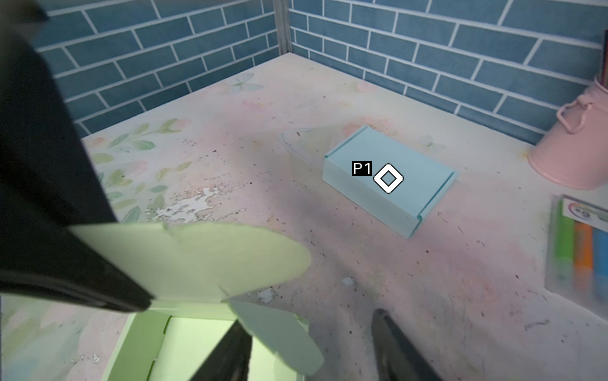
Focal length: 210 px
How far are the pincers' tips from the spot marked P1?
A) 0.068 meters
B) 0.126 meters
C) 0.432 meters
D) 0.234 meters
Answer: D
